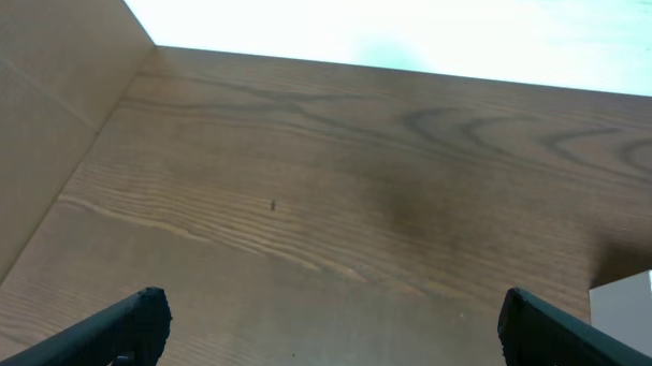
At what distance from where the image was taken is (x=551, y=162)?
471mm

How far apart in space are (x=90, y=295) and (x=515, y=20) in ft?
2.236

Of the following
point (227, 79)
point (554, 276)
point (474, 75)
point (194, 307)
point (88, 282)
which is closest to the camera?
point (554, 276)

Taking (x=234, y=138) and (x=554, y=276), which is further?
(x=234, y=138)

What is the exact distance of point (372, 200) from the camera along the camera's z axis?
483 mm

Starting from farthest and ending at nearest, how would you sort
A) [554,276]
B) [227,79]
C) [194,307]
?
[227,79] > [194,307] > [554,276]

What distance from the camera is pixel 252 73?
0.626 meters

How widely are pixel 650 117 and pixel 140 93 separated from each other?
81.8 centimetres

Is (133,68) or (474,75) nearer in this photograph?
(474,75)

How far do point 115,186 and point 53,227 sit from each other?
0.109 m

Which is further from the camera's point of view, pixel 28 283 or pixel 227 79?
pixel 227 79

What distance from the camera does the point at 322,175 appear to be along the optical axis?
0.511 meters

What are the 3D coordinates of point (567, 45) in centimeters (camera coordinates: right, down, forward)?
(32.5, -18.5, 46.2)

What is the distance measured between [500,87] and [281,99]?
348 mm

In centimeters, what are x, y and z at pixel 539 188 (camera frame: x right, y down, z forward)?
(28.3, 0.7, 45.7)

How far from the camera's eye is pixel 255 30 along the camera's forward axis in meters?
0.595

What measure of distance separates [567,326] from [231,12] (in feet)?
2.051

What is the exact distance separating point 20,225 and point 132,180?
0.167 m

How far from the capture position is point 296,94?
0.587m

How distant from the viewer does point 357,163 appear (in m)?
0.512

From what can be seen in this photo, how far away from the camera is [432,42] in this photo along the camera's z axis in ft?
1.696

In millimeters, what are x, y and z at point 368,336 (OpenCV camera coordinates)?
(50, 180, 407)

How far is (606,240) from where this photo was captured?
0.416 meters
